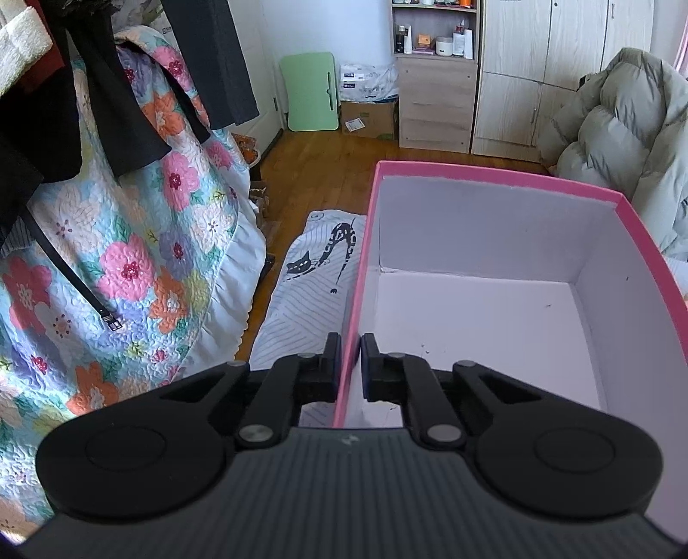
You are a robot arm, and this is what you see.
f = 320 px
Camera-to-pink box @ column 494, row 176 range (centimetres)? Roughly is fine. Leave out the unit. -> 20
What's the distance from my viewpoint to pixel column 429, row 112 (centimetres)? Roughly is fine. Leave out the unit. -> 167
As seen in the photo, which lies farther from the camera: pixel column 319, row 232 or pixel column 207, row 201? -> pixel column 207, row 201
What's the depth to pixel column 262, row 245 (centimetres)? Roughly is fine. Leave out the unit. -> 109
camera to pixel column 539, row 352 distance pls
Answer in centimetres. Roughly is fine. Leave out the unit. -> 21
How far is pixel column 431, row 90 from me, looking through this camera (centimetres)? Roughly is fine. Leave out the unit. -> 156
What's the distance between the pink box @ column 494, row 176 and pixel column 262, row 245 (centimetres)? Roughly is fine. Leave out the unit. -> 98
